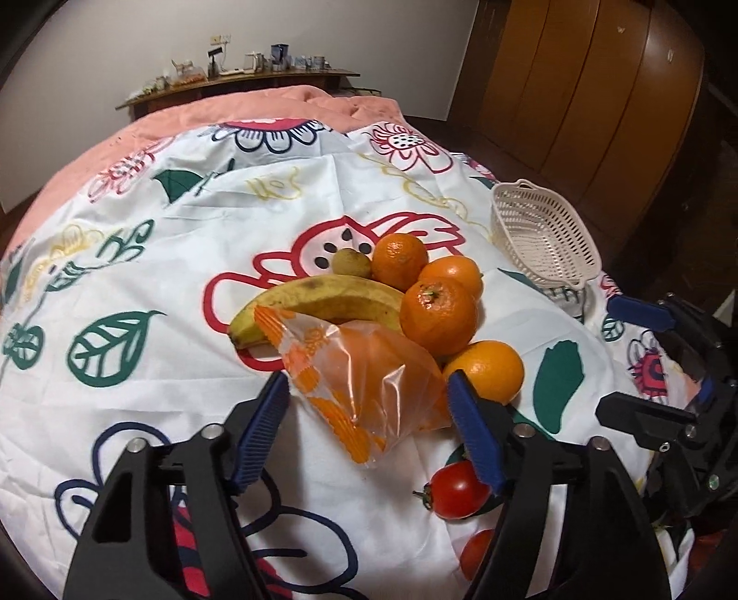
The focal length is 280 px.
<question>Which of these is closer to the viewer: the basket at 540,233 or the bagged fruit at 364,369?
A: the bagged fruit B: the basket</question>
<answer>A</answer>
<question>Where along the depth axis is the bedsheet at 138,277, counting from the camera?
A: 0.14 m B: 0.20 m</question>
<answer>A</answer>
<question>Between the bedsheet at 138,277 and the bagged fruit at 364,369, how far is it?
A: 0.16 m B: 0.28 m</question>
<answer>A</answer>
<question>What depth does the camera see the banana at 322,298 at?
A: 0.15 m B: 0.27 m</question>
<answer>A</answer>
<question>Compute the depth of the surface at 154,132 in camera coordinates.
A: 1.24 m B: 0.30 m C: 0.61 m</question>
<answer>C</answer>
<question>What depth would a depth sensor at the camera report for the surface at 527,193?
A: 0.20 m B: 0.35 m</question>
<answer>B</answer>
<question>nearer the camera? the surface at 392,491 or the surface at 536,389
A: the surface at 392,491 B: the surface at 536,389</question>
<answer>A</answer>
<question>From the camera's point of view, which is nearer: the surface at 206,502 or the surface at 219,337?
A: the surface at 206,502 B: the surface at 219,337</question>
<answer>A</answer>
